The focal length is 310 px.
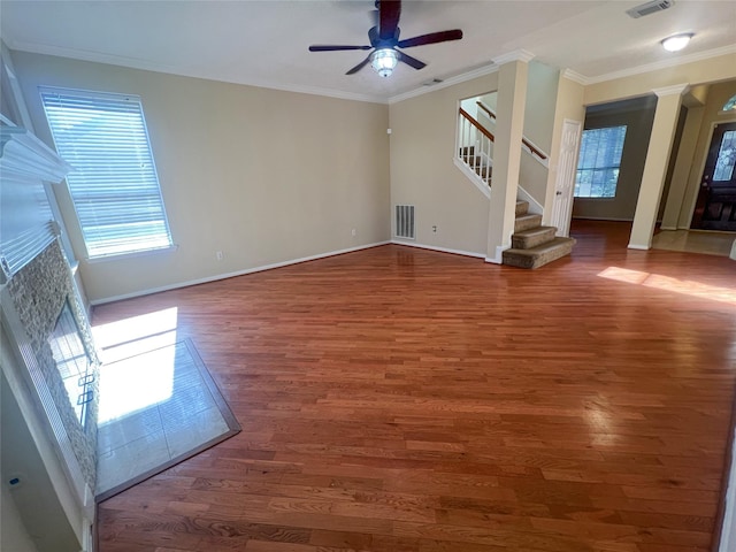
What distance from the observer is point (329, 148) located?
5102mm

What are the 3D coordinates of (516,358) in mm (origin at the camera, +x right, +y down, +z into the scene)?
(1081, 597, 2248)

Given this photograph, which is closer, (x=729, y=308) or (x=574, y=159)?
(x=729, y=308)

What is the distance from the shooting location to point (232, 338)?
2.71 meters

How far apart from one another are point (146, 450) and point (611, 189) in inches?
407

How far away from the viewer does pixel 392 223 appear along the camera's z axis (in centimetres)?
629

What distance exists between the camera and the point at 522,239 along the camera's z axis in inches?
174

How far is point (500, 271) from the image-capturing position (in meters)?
4.18

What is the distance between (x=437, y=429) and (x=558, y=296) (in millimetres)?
2443

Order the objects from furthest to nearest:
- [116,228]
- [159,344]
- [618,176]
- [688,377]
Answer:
1. [618,176]
2. [116,228]
3. [159,344]
4. [688,377]

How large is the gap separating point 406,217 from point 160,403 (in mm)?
4925

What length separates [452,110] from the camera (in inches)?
187

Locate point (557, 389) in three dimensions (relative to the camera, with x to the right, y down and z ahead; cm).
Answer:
(117, 70, 192)

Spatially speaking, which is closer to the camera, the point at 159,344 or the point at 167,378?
the point at 167,378

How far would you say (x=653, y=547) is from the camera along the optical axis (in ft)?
3.59

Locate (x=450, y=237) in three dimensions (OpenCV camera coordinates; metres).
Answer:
(1.40, -0.66, 5.28)

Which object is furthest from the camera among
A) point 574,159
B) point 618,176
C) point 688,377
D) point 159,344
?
point 618,176

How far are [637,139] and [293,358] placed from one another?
945 cm

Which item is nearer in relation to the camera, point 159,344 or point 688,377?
point 688,377

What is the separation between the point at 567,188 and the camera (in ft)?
18.1

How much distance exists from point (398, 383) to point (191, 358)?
163cm

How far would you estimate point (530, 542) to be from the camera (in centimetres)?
113

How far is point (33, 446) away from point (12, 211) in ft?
3.32
